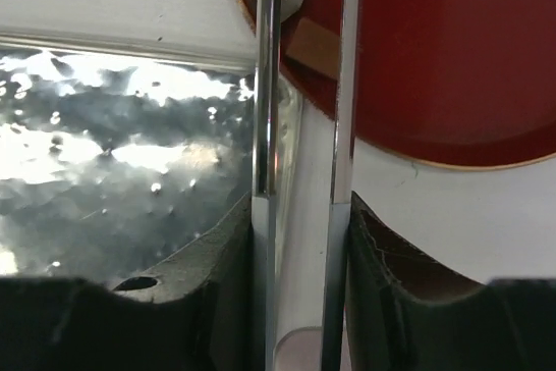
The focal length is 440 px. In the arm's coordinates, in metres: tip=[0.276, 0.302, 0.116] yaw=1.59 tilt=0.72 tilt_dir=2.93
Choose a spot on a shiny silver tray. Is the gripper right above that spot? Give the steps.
Shiny silver tray: at (87, 133)
Where the gripper would land: (266, 144)
Gap right in the picture: about -0.096 m
Gap up in the picture: about 0.009 m
Picture right, in the arm's axes = (cos(yaw), sin(yaw)) = (cos(1.59), sin(1.59)) = (-0.019, 1.000)
Picture up, in the arm's axes = (-sin(yaw), cos(yaw)) = (-1.000, -0.019)
Move = gap right * picture right + gap up * picture up = -0.096 * (-0.019, 1.000) + 0.009 * (-1.000, -0.019) = (-0.007, -0.096) m
Goal = tip + move = (0.276, 0.302) + (-0.007, -0.096) = (0.269, 0.206) m
Length of the move = sqrt((-0.007)^2 + (-0.096)^2) = 0.096 m
Lined up (within 0.02 m)? 0.096 >= 0.02, so no
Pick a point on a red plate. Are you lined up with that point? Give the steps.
Red plate: at (540, 4)
Where the gripper would land: (266, 144)
Gap right in the picture: about 0.164 m
Gap up in the picture: about 0.080 m
Picture right, in the arm's axes = (cos(yaw), sin(yaw)) = (cos(1.59), sin(1.59)) = (-0.019, 1.000)
Picture up, in the arm's axes = (-sin(yaw), cos(yaw)) = (-1.000, -0.019)
Move = gap right * picture right + gap up * picture up = 0.164 * (-0.019, 1.000) + 0.080 * (-1.000, -0.019) = (-0.083, 0.162) m
Goal = tip + move = (0.276, 0.302) + (-0.083, 0.162) = (0.193, 0.464) m
Length of the move = sqrt((-0.083)^2 + 0.162^2) = 0.182 m
Lined up (within 0.02 m)? 0.182 >= 0.02, so no
